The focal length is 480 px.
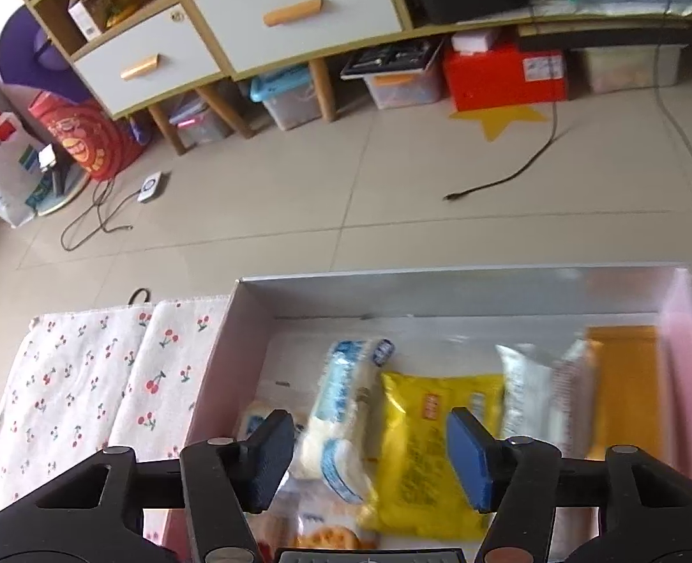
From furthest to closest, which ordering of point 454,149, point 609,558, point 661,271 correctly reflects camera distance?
point 454,149 > point 661,271 > point 609,558

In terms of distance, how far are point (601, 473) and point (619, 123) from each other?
85.3 centimetres

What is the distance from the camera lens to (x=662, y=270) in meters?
0.20

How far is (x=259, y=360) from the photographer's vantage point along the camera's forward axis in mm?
288

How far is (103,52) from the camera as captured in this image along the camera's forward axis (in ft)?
2.91

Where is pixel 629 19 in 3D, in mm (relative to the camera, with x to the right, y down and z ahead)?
(467, -451, 610)

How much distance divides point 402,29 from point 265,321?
0.68 metres

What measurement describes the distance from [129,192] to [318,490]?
1.18m

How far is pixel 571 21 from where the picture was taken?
25.78 inches

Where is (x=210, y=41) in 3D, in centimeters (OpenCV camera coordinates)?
(-27.5, -48.3, 84.8)

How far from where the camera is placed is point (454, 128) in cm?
86.1

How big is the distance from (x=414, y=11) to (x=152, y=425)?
0.77 metres

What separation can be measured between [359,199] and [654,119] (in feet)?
1.89

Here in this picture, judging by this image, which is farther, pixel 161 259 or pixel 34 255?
pixel 34 255

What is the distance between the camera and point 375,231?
0.79m

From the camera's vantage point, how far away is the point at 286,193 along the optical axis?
0.93m

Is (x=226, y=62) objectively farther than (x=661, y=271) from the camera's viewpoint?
Yes

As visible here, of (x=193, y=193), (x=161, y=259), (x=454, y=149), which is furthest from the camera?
(x=193, y=193)

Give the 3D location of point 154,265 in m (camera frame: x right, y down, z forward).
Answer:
(-0.413, -0.037, 0.969)

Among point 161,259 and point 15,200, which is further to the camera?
point 15,200

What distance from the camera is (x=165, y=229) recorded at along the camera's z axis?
1027mm

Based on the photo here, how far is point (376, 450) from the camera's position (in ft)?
0.70

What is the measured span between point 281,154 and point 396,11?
40.9 cm
